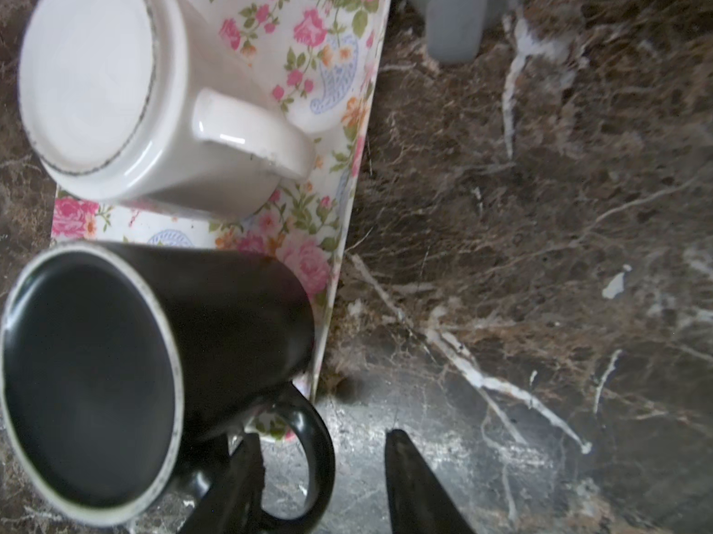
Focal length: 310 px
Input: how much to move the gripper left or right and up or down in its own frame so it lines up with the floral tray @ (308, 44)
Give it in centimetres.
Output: Go 0.7 cm left and 11.7 cm up.
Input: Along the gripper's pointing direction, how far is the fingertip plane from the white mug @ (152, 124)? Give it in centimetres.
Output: It's 5.3 cm.
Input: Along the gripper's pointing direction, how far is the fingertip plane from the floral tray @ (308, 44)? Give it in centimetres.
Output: It's 14.2 cm.
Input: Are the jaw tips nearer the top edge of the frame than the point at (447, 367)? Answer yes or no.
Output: No.
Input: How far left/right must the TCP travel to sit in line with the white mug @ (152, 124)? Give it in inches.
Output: That's 2.2 in left.
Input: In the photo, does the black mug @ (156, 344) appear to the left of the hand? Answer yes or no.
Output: yes
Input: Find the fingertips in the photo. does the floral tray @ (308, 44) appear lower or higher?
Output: In the photo, the floral tray @ (308, 44) appears higher than the fingertips.
